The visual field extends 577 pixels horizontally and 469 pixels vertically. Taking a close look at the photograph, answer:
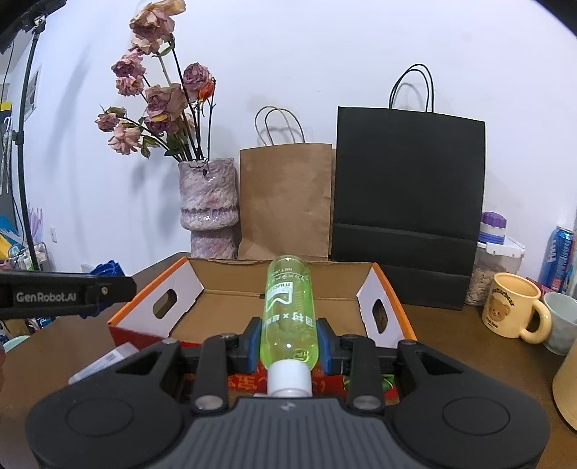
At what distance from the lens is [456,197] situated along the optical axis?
0.36m

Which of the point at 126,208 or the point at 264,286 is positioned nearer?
the point at 264,286

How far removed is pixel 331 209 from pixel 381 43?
1.253ft

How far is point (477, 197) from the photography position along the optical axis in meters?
0.34

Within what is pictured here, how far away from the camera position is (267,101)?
51.8cm

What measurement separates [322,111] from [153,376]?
0.56 meters

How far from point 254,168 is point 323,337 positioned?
1.596 ft

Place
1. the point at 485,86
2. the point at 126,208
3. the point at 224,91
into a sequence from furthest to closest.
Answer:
the point at 126,208 > the point at 224,91 > the point at 485,86

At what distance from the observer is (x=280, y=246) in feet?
1.76

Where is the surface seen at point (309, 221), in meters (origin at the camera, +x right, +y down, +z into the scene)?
(0.038, -0.074, 0.503)

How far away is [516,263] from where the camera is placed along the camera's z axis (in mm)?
352

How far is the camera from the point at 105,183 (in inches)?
31.17

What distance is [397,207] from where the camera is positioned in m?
0.40

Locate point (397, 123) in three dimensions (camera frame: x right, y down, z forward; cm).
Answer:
(17.1, -21.7, 36.1)

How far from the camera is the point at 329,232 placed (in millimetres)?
500

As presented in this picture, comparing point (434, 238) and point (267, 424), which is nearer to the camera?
point (267, 424)

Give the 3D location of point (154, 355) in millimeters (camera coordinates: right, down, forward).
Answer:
(-46, 32, 78)

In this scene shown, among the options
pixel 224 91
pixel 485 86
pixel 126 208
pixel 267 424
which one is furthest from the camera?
pixel 126 208

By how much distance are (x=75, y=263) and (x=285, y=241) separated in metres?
1.24

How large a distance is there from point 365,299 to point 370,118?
292mm

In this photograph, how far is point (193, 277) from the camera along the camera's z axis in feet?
1.49

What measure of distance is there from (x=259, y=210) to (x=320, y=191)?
13.4cm

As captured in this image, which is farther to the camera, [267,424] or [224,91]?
[224,91]
